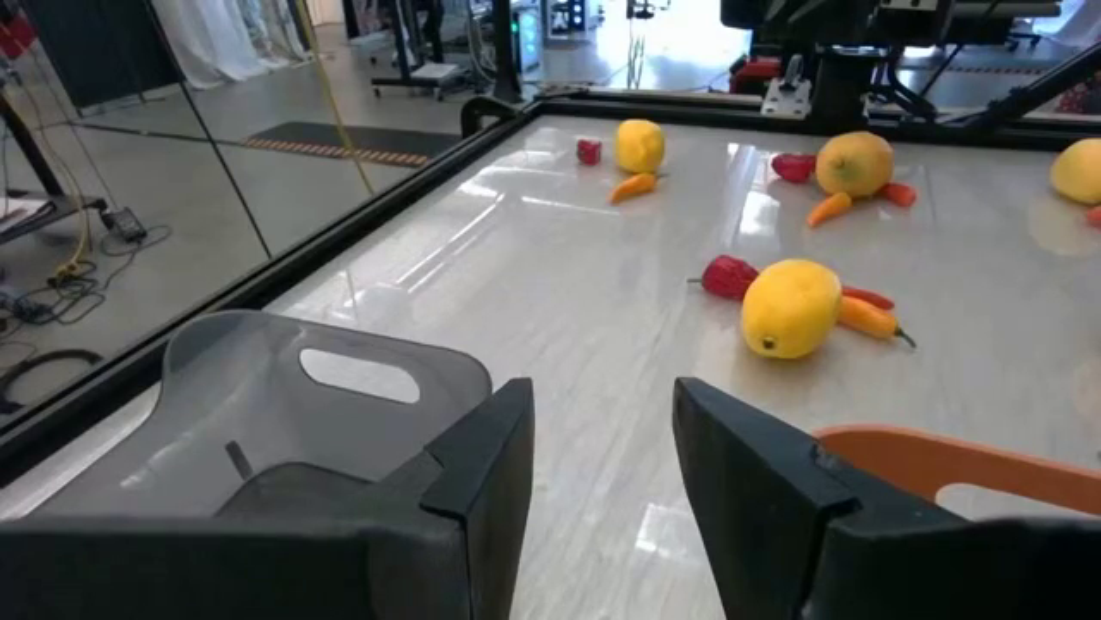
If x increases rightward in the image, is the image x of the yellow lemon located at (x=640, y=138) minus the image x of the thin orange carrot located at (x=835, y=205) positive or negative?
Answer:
Negative
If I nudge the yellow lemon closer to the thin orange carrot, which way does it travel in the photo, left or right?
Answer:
Right
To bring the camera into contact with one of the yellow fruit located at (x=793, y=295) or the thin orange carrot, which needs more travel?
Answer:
The thin orange carrot
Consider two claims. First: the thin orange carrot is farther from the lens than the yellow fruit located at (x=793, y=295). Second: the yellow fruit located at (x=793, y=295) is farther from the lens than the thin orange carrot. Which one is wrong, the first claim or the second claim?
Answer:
The second claim
